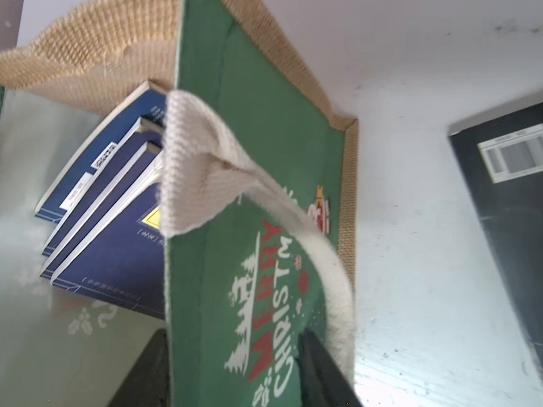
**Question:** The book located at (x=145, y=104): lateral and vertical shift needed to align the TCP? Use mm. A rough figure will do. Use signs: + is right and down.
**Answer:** (-55, -30)

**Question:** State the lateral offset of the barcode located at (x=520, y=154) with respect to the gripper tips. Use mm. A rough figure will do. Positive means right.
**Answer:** 202

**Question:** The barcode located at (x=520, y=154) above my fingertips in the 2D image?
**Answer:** yes

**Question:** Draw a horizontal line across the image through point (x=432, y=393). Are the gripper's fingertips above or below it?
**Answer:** above

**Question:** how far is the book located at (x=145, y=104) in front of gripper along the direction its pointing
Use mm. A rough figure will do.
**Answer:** 125

